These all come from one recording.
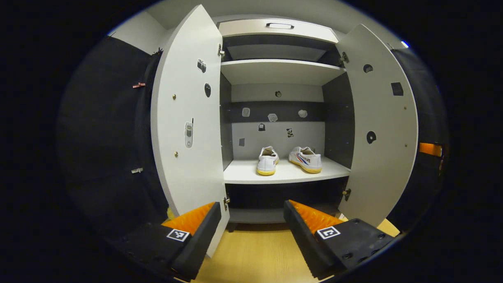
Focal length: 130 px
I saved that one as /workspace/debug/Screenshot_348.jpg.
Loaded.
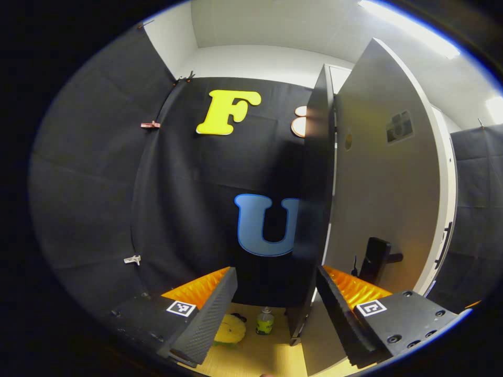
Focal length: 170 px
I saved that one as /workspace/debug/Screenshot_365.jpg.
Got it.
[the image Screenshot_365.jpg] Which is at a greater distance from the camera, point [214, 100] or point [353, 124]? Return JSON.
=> {"value": "point [214, 100]"}
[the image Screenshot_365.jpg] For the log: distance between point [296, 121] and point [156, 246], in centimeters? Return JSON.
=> {"value_cm": 94.0}
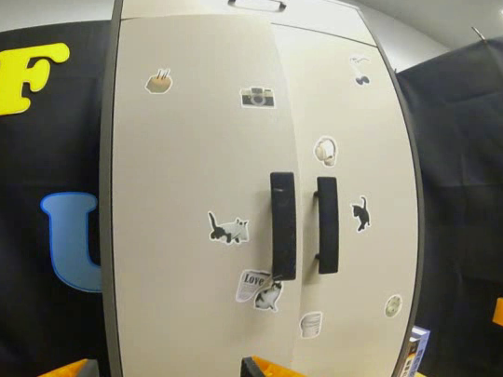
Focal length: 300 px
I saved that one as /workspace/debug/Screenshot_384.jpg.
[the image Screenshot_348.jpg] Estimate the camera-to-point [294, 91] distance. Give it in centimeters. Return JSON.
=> {"value_cm": 60.1}
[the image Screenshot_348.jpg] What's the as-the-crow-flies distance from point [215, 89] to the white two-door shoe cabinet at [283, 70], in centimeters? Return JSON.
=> {"value_cm": 29.7}
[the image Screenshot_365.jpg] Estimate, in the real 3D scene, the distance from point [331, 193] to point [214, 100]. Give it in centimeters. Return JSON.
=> {"value_cm": 76.2}
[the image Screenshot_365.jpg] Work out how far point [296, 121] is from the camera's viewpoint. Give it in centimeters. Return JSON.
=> {"value_cm": 70.9}
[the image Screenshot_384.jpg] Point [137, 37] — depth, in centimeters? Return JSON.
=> {"value_cm": 39.4}
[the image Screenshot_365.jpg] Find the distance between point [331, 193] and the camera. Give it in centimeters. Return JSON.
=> {"value_cm": 31.1}
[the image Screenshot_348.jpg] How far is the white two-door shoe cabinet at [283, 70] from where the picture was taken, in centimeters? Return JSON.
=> {"value_cm": 44.1}
